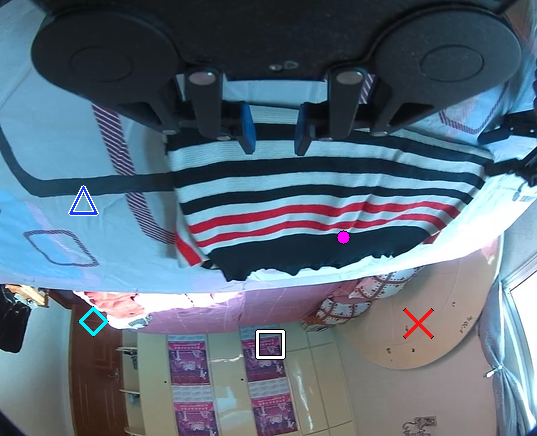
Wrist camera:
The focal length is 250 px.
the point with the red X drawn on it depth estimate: 1243 mm.
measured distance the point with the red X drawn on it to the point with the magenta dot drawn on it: 1365 mm.
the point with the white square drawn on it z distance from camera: 2268 mm.
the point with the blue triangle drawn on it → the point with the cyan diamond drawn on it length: 3271 mm.
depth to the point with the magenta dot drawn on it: 364 mm.
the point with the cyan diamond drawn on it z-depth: 2303 mm.
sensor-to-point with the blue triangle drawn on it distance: 221 mm.
